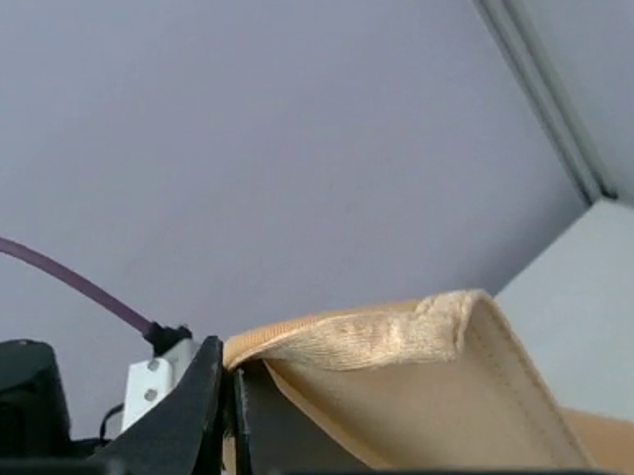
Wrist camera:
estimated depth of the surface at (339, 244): 73.1 cm
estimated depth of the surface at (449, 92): 71.8 cm
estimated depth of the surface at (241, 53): 61.5 cm
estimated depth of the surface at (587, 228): 78.1 cm
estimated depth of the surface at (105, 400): 68.5 cm
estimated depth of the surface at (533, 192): 80.9 cm
